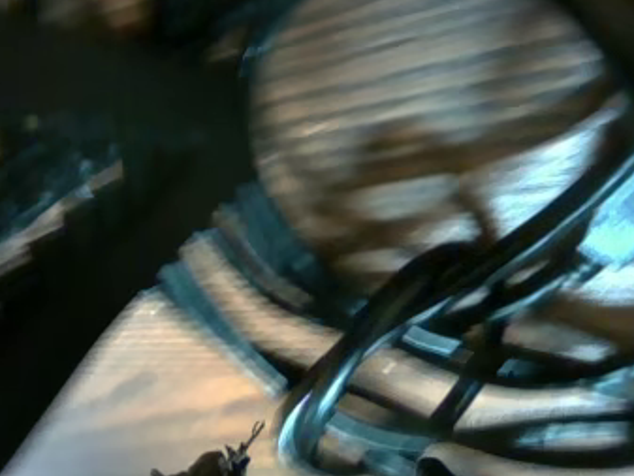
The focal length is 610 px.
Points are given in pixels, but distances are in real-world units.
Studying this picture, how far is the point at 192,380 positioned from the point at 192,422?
26 millimetres

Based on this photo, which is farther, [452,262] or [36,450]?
[36,450]

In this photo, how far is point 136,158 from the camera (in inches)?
3.27

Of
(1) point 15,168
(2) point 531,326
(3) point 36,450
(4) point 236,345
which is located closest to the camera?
(1) point 15,168

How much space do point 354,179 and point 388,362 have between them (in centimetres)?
5.2

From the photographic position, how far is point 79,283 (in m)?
0.074

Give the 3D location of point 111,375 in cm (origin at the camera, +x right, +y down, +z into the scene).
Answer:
(-6.6, 4.5, 19.7)

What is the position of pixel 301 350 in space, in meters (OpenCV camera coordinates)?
(-0.004, 0.029, 0.157)

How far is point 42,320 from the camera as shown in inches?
2.78

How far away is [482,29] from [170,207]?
0.173ft

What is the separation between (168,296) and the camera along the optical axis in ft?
0.515

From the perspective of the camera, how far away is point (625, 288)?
113mm

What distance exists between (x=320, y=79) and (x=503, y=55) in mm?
30

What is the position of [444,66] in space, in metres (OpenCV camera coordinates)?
(0.020, -0.027, 0.097)

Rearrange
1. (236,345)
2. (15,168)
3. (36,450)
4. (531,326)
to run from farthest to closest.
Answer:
(36,450) → (236,345) → (531,326) → (15,168)

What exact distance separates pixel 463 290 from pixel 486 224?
15mm

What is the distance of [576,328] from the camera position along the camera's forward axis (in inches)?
4.86

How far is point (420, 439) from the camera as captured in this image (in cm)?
15.0

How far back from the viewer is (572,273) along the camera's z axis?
0.113 m

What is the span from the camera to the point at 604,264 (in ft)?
0.358

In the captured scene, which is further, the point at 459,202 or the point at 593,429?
the point at 593,429

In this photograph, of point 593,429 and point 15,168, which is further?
point 593,429

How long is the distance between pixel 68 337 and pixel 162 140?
0.029 m
